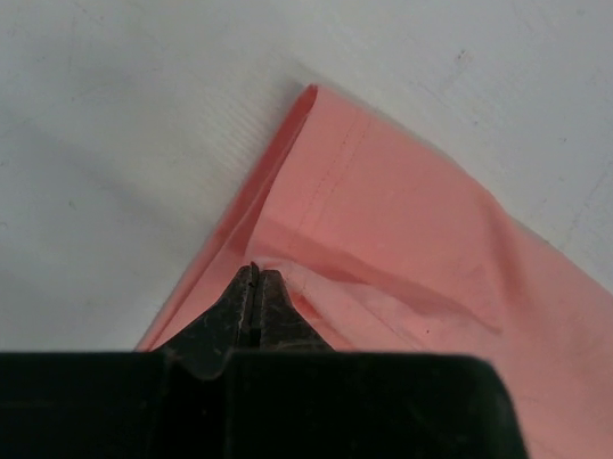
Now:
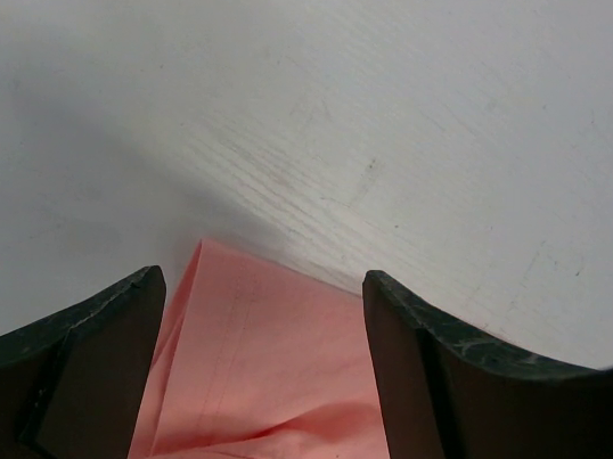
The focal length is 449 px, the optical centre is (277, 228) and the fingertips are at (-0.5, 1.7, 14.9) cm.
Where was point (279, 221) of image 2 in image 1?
[373, 91]
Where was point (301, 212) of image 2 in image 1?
[391, 90]
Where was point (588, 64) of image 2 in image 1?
out of view
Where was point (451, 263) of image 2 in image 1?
[523, 170]
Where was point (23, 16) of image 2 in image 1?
out of view
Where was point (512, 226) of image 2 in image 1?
[583, 142]
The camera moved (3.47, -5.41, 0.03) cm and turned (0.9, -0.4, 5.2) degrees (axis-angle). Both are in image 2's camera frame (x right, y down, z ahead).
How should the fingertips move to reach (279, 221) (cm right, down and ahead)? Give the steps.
Match in image 1: (373, 91)
Lens distortion: small
Without the rotation = (373, 91) rotated by (-0.9, 0.4, -5.2) degrees = (363, 90)
Shift in y = 90 − 221 = -131 px
Pixels from centre = 90 − 228 = -138 px
Depth = (focal length × move down − pixels from centre × move ahead) / shift = (449 × (-5.41) − (-138) × 0.03) / (-131) = (-2429.09 − (-4.14)) / (-131) = -2424.95 / (-131) = 18.5 cm
Right of the camera = (x − centre x) × depth / focal length = (279 − 277) × 18.5 / 449 = 0.1 cm
Down from the camera = (y − centre y) × depth / focal length = (221 − 228) × 18.5 / 449 = -0.3 cm
From the fingertips = (right, down, depth) − fingertips = (0.1, -0.3, 18.5) − (-0.5, 1.7, 14.9) = (0.6, -2.0, 3.6) cm
If I closed now, would that point be between the fingertips? no
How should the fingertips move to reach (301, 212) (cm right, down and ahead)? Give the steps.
Match in image 1: (391, 90)
Lens distortion: small
Without the rotation = (391, 90) rotated by (-0.9, 0.4, -5.2) degrees = (381, 88)
Shift in y = 88 − 212 = -124 px
Pixels from centre = 88 − 228 = -140 px
Depth = (focal length × move down − pixels from centre × move ahead) / shift = (449 × (-5.41) − (-140) × 0.03) / (-124) = (-2429.09 − (-4.2)) / (-124) = -2424.89 / (-124) = 19.6 cm
Right of the camera = (x − centre x) × depth / focal length = (301 − 277) × 19.6 / 449 = 1.0 cm
Down from the camera = (y − centre y) × depth / focal length = (212 − 228) × 19.6 / 449 = -0.7 cm
From the fingertips = (right, down, depth) − fingertips = (1.0, -0.7, 19.6) − (-0.5, 1.7, 14.9) = (1.5, -2.4, 4.7) cm
If I closed now, would that point be between the fingertips? no
